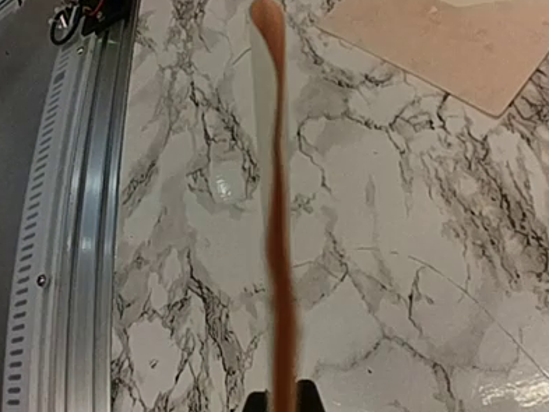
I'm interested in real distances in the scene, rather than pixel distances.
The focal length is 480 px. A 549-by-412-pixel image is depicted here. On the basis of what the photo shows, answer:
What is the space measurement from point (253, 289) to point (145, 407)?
0.100m

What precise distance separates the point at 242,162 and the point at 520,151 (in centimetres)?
17.5

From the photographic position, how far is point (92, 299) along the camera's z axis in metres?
0.329

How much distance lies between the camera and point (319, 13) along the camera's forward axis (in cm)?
35.0

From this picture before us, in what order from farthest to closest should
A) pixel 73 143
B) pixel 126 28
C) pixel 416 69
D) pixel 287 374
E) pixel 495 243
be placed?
pixel 126 28 > pixel 73 143 > pixel 416 69 > pixel 287 374 > pixel 495 243

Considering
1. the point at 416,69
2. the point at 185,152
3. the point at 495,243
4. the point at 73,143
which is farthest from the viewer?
the point at 73,143

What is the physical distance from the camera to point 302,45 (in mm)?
341

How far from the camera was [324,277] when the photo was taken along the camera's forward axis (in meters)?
0.259

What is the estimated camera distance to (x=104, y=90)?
441 millimetres

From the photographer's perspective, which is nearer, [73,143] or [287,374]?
[287,374]

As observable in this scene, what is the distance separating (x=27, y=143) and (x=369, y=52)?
14.60 inches

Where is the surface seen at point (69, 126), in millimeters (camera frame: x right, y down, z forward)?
(-204, -77, 444)

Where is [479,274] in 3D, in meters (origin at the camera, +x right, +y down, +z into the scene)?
(0.101, 0.035, 0.222)

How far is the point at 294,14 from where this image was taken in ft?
1.186

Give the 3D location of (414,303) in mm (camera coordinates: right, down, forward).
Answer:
(70, 49, 231)

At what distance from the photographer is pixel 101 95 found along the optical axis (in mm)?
438

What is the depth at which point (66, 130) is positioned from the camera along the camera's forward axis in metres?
0.444

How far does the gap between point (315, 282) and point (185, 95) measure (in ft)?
0.654

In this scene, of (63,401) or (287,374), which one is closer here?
(287,374)

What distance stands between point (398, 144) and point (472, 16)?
0.109 metres

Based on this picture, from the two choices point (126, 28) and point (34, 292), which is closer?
point (34, 292)

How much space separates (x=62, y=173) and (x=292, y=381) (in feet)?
0.962

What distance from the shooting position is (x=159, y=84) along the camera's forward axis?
0.401 meters
